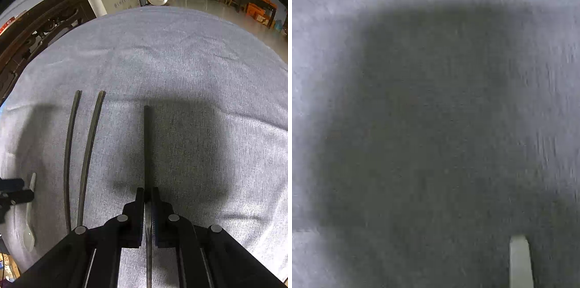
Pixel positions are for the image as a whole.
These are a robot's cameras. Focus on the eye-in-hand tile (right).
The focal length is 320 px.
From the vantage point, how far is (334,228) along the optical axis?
0.116 metres

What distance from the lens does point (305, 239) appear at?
0.117 m

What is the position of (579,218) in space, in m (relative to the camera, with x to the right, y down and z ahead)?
(0.052, 0.026, 0.103)

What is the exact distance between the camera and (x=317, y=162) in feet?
0.396

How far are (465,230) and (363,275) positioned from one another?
4.4cm

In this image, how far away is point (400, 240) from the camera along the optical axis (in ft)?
0.367

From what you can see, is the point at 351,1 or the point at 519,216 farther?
the point at 351,1

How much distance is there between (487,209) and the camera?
0.357 ft

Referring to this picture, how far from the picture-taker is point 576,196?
0.105 metres

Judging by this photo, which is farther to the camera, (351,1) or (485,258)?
(351,1)

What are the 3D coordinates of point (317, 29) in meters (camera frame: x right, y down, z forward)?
(-0.056, -0.053, 0.129)

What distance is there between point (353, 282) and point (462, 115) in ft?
0.248

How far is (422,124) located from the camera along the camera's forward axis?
11.6cm

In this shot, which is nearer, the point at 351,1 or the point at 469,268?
the point at 469,268

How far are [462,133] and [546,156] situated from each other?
31 millimetres

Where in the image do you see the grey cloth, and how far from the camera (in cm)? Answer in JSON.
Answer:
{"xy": [370, 130], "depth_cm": 11.9}

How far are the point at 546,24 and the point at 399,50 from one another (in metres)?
0.058

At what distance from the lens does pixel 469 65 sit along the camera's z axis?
11.7cm
